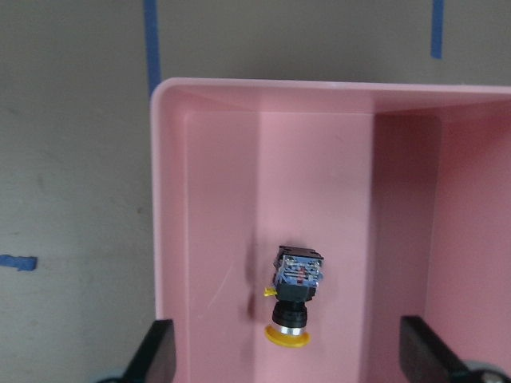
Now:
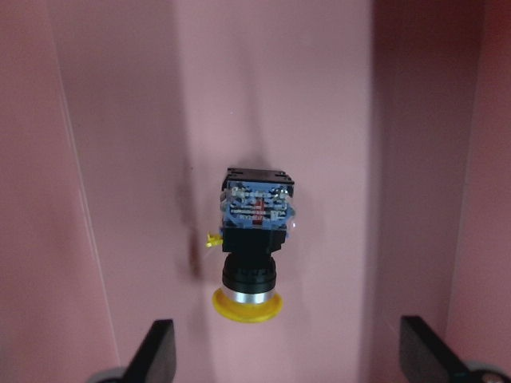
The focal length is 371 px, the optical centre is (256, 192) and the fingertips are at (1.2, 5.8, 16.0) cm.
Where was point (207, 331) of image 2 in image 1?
[254, 358]
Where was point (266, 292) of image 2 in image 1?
[301, 328]
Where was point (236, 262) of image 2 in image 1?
[284, 307]
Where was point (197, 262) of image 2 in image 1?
[253, 308]
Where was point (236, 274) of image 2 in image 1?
[283, 315]
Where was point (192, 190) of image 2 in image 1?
[255, 259]
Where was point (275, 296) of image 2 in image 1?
[305, 332]
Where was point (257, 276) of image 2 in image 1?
[297, 316]
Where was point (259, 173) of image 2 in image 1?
[300, 250]
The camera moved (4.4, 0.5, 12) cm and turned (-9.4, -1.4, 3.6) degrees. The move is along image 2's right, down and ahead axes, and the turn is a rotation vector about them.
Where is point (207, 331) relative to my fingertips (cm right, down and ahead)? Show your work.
In image 1: (254, 358)
Lens distortion: small
Corrected for the turn = (254, 358) rotated by (9.4, 1.4, -3.6) degrees = (271, 289)
Parallax in x = 271 - 207 = 64 px
Pixels from centre = 271 - 256 = 15 px
Depth = (focal length * move right - pixels from centre * move ahead) / parallax = (371 * 4.4 - 15 * 12) / 64 = (1632.4 - 180) / 64 = 1452.4 / 64 = 22.7 cm
Right of the camera = (x - centre x) * depth / focal length = (207 - 256) * 22.7 / 371 = -3.0 cm
Down from the camera = (y - centre y) * depth / focal length = (331 - 192) * 22.7 / 371 = 8.5 cm
Offset = (right, down, depth) - fingertips = (-3.0, 8.5, 22.7) - (1.2, 5.8, 16.0) = (-4.2, 2.7, 6.7) cm
Would the fingertips close on that exact spot? no
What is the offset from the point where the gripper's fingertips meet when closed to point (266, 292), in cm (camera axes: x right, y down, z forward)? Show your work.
In image 1: (301, 328)
Lens distortion: small
Corrected for the turn = (301, 328) rotated by (9.4, 1.4, -3.6) degrees = (314, 259)
Parallax in x = 314 - 266 = 48 px
Pixels from centre = 314 - 256 = 58 px
Depth = (focal length * move right - pixels from centre * move ahead) / parallax = (371 * 4.4 - 58 * 12) / 48 = (1632.4 - 696) / 48 = 936.4 / 48 = 19.5 cm
Right of the camera = (x - centre x) * depth / focal length = (266 - 256) * 19.5 / 371 = 0.5 cm
Down from the camera = (y - centre y) * depth / focal length = (292 - 192) * 19.5 / 371 = 5.3 cm
Offset = (right, down, depth) - fingertips = (0.5, 5.3, 19.5) - (1.2, 5.8, 16.0) = (-0.7, -0.5, 3.5) cm
Would the fingertips close on that exact spot? no
